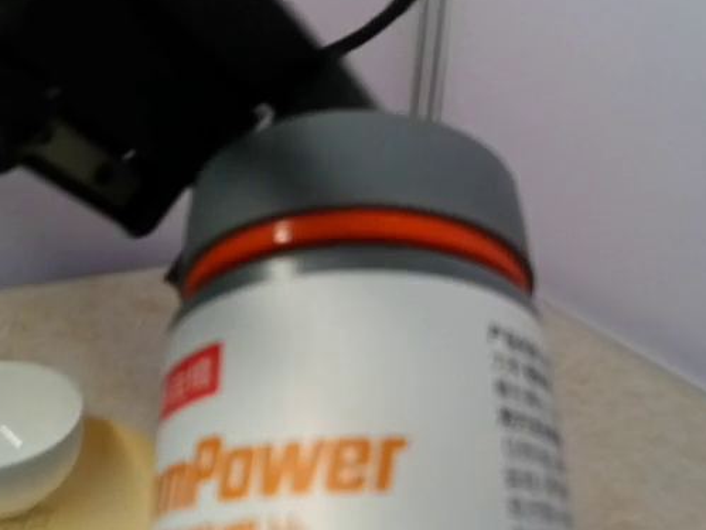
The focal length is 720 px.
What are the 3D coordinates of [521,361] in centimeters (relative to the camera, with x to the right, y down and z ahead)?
(1.9, 1.1, 7.8)

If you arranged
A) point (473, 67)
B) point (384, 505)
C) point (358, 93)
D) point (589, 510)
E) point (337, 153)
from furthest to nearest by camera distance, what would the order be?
1. point (473, 67)
2. point (589, 510)
3. point (358, 93)
4. point (337, 153)
5. point (384, 505)

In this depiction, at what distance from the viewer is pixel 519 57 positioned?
835mm

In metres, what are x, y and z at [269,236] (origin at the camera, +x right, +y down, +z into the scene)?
(-0.009, -0.003, 0.081)

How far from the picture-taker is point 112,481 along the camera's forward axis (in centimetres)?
45.0

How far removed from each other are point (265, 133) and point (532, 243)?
0.805m

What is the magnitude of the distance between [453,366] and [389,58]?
917 millimetres

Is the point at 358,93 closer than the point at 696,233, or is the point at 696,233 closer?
the point at 358,93

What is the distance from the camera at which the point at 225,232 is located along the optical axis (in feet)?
0.278

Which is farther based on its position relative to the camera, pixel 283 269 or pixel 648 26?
pixel 648 26

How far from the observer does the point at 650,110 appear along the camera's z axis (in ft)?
2.271

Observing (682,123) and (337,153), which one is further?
(682,123)

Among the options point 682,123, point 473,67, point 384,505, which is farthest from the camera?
point 473,67

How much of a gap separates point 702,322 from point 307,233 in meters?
0.690

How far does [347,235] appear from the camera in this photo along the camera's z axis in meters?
0.078

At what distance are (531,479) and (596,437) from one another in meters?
0.530

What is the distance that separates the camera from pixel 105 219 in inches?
31.40

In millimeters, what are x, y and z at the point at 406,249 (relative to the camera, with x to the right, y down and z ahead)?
(6, -2, 78)

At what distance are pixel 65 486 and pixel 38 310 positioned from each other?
11.44 inches

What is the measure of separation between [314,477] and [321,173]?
0.114ft

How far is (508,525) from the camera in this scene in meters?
0.066

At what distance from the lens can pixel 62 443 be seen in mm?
386

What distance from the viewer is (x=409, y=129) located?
8.6 cm
